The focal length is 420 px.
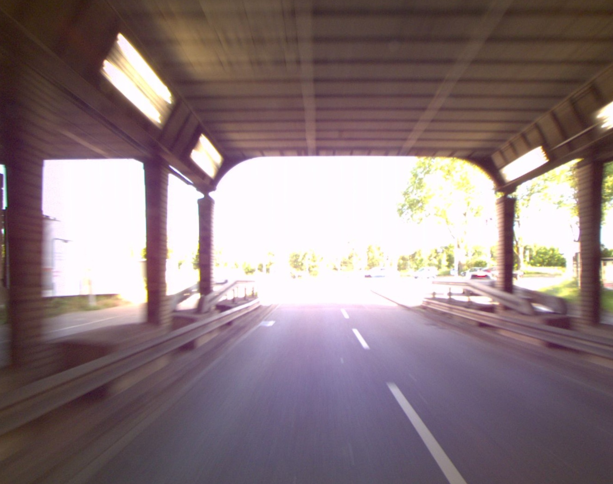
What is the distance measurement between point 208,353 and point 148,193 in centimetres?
331

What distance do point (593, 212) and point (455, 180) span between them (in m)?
65.0

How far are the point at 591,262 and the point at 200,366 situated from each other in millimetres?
7031

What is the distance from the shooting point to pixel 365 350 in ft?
30.8

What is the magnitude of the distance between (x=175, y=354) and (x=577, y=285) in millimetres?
7095

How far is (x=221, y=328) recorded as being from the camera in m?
10.2

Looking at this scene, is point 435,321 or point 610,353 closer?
point 610,353

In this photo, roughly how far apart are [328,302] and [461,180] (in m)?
52.1

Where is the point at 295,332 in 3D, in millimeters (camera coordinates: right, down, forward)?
(-290, 2612, 11916)

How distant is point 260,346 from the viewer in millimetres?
9794

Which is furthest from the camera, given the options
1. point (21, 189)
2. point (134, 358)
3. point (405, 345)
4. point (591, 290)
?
point (405, 345)

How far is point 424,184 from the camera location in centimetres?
7679

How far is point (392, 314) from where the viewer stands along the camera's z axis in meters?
17.7

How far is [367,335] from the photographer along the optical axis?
11752mm

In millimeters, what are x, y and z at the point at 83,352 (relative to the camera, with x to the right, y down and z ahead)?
(-2689, 1348, 5088)

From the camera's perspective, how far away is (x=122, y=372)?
5166 mm

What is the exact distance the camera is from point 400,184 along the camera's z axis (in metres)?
76.7

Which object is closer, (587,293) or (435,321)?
(587,293)

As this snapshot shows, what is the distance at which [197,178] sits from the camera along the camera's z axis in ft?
32.8

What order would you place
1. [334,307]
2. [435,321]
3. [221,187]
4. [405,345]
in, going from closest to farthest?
[405,345], [221,187], [435,321], [334,307]

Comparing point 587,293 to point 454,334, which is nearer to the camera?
point 587,293

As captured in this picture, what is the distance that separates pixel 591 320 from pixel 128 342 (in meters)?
7.58

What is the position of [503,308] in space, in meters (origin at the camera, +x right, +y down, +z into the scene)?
(4.77, 1.62, 9.94)
